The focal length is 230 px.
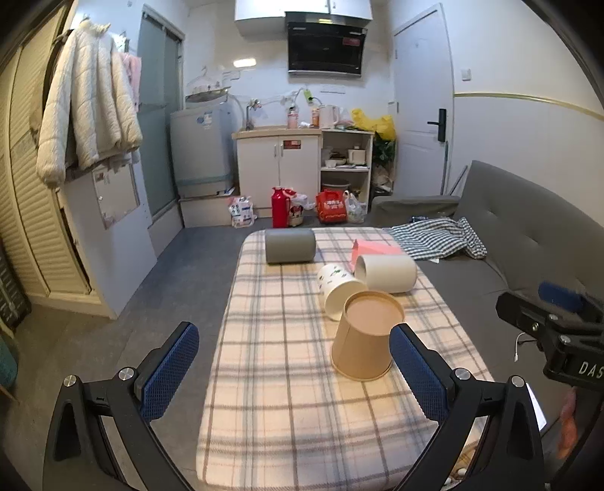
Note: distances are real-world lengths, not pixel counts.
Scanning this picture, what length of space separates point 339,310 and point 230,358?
0.576ft

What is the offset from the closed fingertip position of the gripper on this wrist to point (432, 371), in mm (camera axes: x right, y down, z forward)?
(50, 6, -65)

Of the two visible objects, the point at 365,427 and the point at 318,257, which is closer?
the point at 365,427

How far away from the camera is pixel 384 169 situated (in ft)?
7.01

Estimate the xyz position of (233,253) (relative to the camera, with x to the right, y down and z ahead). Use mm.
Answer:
(-419, -35, 1573)

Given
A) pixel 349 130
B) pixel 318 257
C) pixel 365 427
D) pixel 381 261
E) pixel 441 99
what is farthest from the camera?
pixel 349 130

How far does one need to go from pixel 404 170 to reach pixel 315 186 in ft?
2.87

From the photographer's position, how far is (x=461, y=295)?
26.18 inches

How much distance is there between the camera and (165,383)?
0.07m

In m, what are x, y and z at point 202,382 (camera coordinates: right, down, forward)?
(-0.339, 0.463, 0.728)

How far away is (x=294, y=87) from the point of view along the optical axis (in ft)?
6.04

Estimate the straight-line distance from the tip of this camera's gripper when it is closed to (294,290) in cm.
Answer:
28.7

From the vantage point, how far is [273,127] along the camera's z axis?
2.00 meters

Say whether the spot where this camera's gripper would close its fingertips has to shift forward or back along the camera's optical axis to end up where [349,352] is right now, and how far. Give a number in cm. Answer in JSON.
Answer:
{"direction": "forward", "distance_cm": 11.5}

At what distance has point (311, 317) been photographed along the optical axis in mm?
359

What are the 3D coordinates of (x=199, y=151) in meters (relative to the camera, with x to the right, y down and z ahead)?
(-0.780, -0.887, 1.669)

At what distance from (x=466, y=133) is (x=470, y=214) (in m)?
0.55

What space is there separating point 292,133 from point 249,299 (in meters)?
1.74

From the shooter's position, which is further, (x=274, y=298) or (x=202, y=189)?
(x=202, y=189)

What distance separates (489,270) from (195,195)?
2152 mm

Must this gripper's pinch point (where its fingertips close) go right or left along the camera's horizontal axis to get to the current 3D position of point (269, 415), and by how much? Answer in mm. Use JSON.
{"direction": "left", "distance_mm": 27}

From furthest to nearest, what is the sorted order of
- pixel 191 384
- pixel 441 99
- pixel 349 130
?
pixel 349 130
pixel 441 99
pixel 191 384

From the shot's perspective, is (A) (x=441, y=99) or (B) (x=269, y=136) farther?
(B) (x=269, y=136)

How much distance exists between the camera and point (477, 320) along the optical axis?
1.815 ft

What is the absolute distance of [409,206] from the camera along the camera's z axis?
110.7cm

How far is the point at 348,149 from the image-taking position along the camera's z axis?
6.560 feet

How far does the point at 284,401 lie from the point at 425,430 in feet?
0.58
